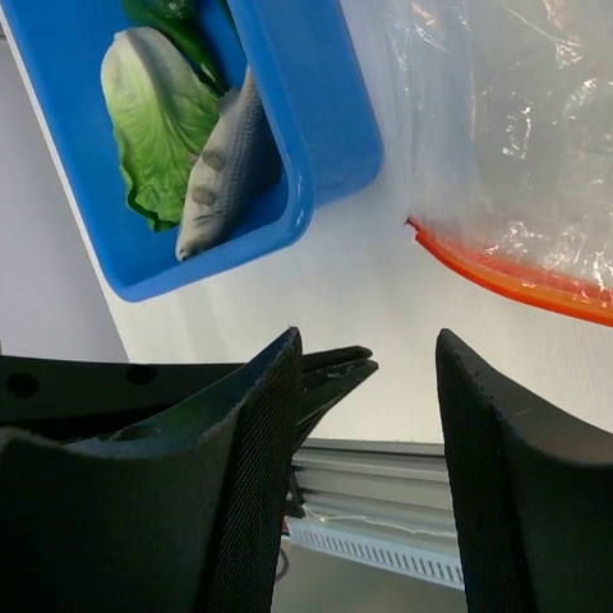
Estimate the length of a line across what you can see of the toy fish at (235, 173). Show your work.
Actual size ≈ 6.4 cm
Edges: (198, 157), (268, 187)
Apparent size = sqrt((268 - 198)^2 + (187 - 157)^2) = 76 px
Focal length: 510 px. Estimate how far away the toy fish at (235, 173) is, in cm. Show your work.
Distance = focal length * actual size / apparent size = 510 * 6.4 / 76 = 42.9 cm
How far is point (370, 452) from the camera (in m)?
0.51
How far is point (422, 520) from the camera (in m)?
0.49
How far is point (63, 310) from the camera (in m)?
0.81
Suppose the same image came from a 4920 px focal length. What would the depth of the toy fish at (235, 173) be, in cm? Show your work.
Distance = focal length * actual size / apparent size = 4920 * 6.4 / 76 = 414.3 cm
